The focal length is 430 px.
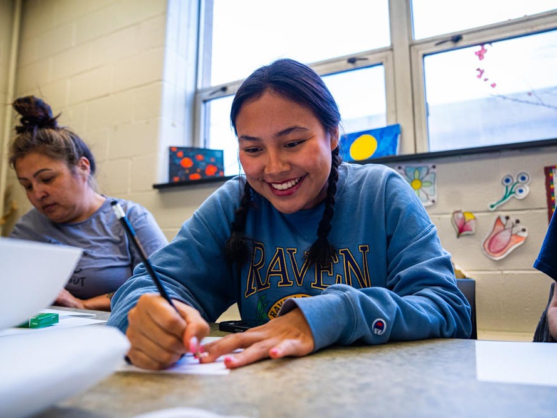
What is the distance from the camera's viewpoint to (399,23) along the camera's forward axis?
2.01 m

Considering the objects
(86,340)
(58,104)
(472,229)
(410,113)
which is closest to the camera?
(86,340)

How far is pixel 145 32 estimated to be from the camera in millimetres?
2510

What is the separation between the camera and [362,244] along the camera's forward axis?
3.00 ft

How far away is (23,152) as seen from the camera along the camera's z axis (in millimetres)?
1638

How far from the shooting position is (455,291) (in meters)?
0.76

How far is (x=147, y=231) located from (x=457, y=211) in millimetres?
1165

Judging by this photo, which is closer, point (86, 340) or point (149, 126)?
point (86, 340)

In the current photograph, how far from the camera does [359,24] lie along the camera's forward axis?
215 cm

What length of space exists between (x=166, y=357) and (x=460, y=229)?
1.38 meters

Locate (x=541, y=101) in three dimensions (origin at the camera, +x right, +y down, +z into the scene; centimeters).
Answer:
(102, -41, 166)

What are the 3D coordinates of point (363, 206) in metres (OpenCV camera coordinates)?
(0.18, -0.01, 0.94)

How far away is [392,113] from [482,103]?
14.5 inches

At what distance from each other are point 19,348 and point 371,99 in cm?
192

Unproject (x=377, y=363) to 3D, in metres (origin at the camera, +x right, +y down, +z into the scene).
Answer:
(0.12, 0.18, 0.50)

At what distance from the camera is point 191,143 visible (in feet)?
8.39

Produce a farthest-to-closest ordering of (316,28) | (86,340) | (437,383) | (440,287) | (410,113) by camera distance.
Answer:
(316,28), (410,113), (440,287), (437,383), (86,340)

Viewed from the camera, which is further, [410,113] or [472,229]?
[410,113]

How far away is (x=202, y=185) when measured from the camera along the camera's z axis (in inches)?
87.9

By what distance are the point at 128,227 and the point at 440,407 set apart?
1.35 ft

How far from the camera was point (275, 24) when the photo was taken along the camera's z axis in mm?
2407

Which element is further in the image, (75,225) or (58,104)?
(58,104)

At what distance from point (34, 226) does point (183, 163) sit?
83 cm
